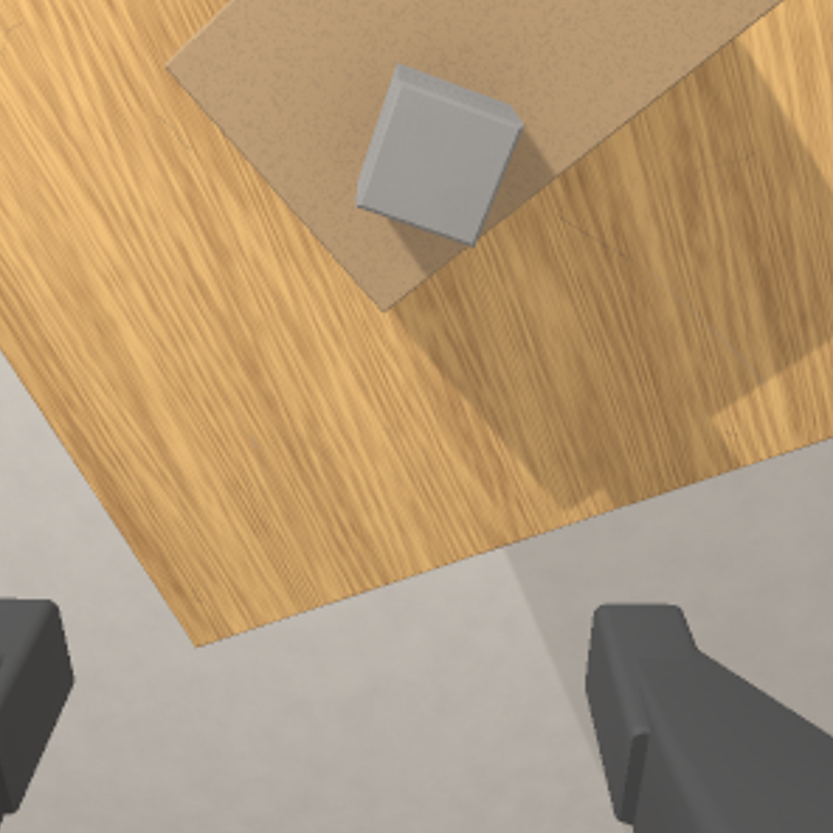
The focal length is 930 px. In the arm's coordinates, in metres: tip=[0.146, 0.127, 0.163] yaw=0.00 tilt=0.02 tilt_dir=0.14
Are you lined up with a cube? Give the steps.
Cube: pixel (437, 156)
Spot straight below the gripper: (360, 242)
Error right in the image ≈ 0.020 m
Error up in the image ≈ 0.031 m
Image right, in the arm's axes = (cos(yaw), sin(yaw)) = (cos(0.00), sin(0.00)) = (1.000, 0.000)
Image up, in the arm's axes = (-sin(yaw), cos(yaw)) = (0.000, 1.000)
Move = error right * image right + error up * image up = 0.020 * (1.000, 0.000) + 0.031 * (0.000, 1.000) = (0.020, 0.031) m
Target = tip + move = (0.146, 0.127) + (0.020, 0.031) = (0.166, 0.158) m
Distance to move = sqrt(0.020^2 + 0.031^2) = 0.037 m
Lined up (within 0.02 m)? 0.037 >= 0.02, so no
